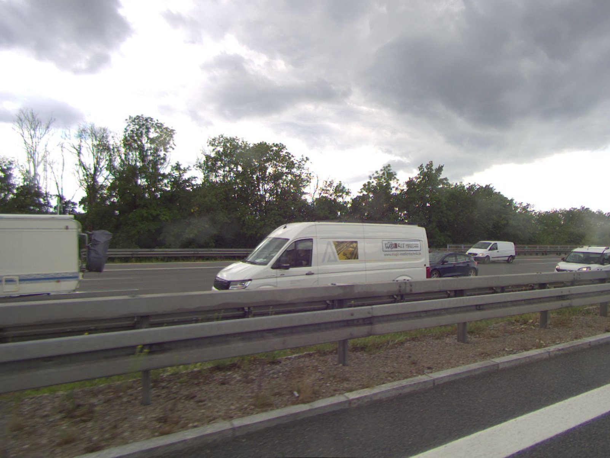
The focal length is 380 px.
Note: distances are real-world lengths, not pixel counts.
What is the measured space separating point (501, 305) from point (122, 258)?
433 inches

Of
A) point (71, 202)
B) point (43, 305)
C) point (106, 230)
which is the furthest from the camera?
point (71, 202)

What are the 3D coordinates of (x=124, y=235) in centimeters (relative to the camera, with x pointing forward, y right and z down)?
(1239, -583, 19)

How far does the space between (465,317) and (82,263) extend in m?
10.7

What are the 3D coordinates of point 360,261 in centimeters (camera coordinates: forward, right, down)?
(1075, 161, 90)

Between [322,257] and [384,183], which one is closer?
[322,257]

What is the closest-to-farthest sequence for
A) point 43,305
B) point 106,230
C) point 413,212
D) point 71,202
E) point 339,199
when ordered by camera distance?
point 43,305 → point 106,230 → point 413,212 → point 339,199 → point 71,202

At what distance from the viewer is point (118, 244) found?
38.6 feet

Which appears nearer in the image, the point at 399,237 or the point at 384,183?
the point at 399,237

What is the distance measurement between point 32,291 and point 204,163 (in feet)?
153

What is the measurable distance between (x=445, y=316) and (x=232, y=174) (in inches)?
2346

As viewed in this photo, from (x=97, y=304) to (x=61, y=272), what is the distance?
127 cm

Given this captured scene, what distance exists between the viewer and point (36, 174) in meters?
52.7

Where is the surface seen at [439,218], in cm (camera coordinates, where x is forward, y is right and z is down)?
(5523, 2010, -152)

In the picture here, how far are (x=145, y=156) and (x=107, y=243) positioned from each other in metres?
51.1

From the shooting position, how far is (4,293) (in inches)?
409

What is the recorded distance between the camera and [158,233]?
1984 inches

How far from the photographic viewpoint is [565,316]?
651cm

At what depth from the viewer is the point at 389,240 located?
439 inches

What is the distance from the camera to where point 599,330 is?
5.38 metres

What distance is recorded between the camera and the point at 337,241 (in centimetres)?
1046

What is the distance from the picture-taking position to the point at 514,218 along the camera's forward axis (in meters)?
50.5

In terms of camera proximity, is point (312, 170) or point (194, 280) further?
point (312, 170)
